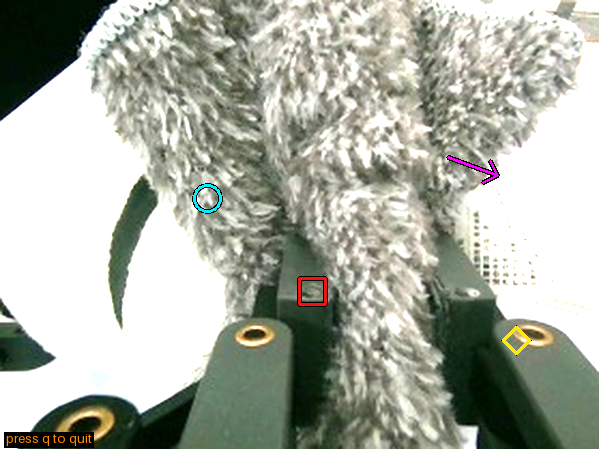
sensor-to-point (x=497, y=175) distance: 262 millimetres
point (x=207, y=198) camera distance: 96 millimetres
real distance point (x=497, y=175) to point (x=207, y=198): 213 millimetres
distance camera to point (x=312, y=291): 79 millimetres
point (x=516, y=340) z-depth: 67 millimetres
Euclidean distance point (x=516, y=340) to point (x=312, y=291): 33 millimetres
